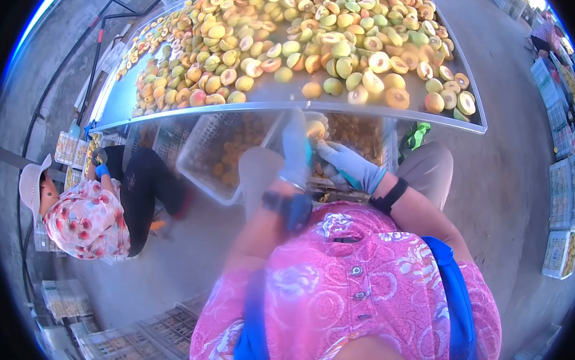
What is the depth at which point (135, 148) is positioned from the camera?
1.038m

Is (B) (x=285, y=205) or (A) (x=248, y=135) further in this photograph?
(A) (x=248, y=135)

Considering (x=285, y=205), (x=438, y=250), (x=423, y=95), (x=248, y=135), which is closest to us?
(x=438, y=250)

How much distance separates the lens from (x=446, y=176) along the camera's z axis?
39.7cm

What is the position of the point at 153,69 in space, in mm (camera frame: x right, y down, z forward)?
(-687, -553, 727)

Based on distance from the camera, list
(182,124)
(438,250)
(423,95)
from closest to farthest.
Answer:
(438,250), (423,95), (182,124)

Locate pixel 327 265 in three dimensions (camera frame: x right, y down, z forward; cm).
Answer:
(5.1, 11.0, 23.8)

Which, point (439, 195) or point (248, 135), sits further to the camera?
point (248, 135)

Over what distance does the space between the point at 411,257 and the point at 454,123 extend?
0.414m

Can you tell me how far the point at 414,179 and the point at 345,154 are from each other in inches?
8.71

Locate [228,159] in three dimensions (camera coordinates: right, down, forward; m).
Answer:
(-0.285, -0.097, 0.942)

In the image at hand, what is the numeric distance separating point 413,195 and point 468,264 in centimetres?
16.8

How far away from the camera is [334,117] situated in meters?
0.768

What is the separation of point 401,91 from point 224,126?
77.4cm

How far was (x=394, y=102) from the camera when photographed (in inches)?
16.84

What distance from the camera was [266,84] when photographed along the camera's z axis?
583mm

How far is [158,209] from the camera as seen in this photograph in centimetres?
109.2

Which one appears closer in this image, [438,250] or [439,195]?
[438,250]

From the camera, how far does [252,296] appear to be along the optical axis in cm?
20.6

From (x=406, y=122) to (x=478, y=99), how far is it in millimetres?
279

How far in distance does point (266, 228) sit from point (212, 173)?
70.4 centimetres

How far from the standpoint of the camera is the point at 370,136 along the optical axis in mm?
719

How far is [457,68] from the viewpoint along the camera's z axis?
0.418m
